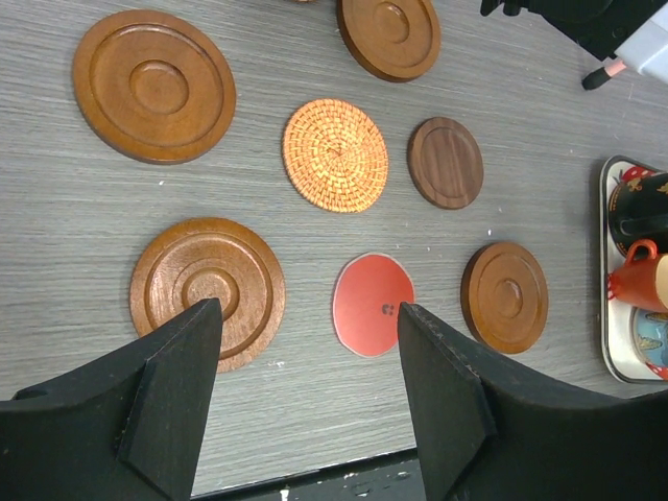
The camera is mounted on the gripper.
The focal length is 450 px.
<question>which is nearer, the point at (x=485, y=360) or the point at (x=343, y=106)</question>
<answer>The point at (x=485, y=360)</answer>
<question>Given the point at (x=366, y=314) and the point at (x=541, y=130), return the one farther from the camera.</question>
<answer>The point at (x=541, y=130)</answer>
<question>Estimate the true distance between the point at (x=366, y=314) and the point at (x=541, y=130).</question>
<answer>309 millimetres</answer>
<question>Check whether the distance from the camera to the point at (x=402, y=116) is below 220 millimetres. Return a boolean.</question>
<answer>False</answer>
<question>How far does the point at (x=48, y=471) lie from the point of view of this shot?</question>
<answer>55 millimetres</answer>
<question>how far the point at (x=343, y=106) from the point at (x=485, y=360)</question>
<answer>329 millimetres</answer>
